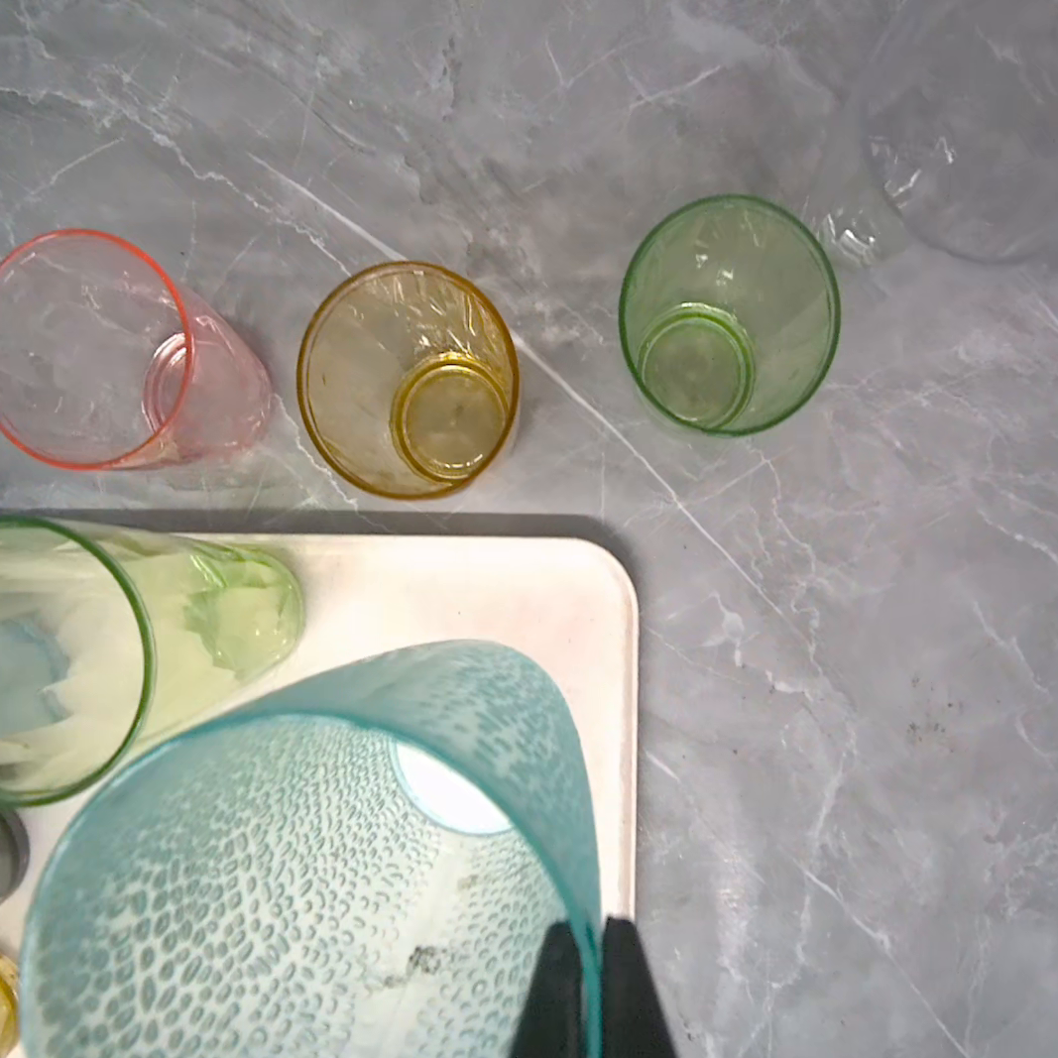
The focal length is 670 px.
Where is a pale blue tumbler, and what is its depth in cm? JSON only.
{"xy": [220, 969], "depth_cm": 11.2}
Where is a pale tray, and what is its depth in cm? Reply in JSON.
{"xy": [537, 597], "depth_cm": 34.2}
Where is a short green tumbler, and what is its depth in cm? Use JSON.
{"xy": [736, 328], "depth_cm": 33.8}
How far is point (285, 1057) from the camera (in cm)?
11.1
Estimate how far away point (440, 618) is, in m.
0.34
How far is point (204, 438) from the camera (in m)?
0.29
